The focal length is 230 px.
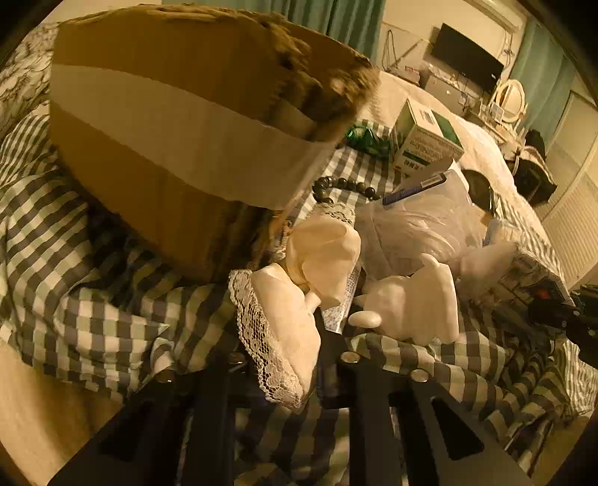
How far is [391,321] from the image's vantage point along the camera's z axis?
123 mm

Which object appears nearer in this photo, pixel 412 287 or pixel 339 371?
pixel 339 371

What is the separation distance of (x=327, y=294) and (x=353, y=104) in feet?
0.25

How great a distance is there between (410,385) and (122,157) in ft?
0.51

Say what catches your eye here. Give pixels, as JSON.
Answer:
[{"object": "lace-trimmed bow", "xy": [284, 337]}]

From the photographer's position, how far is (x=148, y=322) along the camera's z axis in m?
0.12

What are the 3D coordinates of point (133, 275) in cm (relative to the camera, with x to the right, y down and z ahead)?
(-11.1, 1.3, 13.5)

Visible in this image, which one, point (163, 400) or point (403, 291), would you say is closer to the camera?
point (163, 400)

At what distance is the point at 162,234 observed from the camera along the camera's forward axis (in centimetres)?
11.4

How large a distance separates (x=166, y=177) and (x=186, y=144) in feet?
0.07

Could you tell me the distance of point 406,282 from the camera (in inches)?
4.99

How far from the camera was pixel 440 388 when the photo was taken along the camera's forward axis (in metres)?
0.06

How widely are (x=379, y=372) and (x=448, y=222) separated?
122 millimetres

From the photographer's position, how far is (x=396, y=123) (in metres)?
0.28

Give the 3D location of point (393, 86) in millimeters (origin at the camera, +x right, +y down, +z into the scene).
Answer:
(251, -414, 407)

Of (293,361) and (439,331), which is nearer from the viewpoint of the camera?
(293,361)

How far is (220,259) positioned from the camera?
0.387ft

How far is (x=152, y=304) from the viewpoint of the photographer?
0.13 metres
